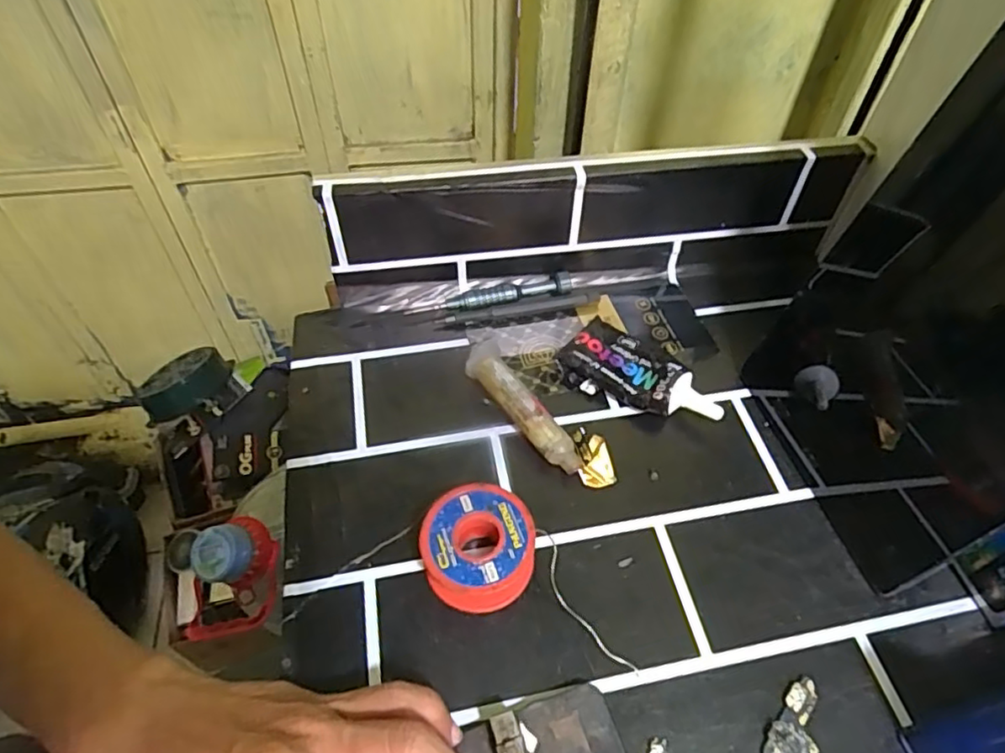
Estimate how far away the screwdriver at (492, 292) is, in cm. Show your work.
Edges: (429, 308), (572, 282)
Actual size across the line of sight: about 9.8 cm
Apparent size = sqrt((572 - 429)^2 + (308 - 282)^2) = 145 px
Focal length: about 620 px
Distance = focal length * actual size / apparent size = 620 * 9.8 / 145 = 41.9 cm
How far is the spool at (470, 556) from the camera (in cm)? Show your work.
Edges: (479, 482), (479, 614)
Actual size across the line of sight: about 6.5 cm
Apparent size = 614 - 482 = 132 px
Distance = focal length * actual size / apparent size = 620 * 6.5 / 132 = 30.5 cm
